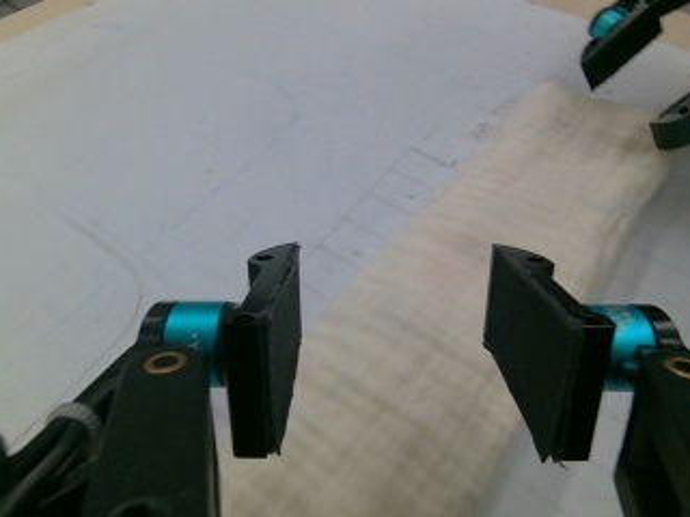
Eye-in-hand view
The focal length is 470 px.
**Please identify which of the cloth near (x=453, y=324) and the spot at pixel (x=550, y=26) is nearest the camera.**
It's the cloth near (x=453, y=324).

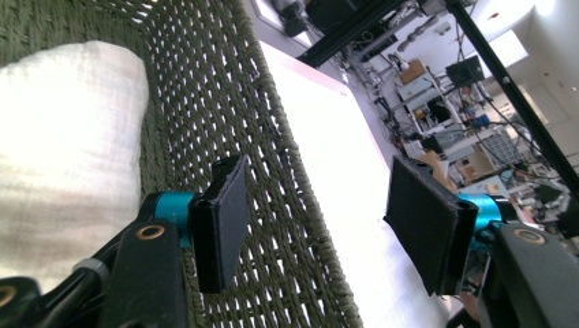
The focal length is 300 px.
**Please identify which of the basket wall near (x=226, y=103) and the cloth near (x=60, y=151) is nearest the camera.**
It's the cloth.

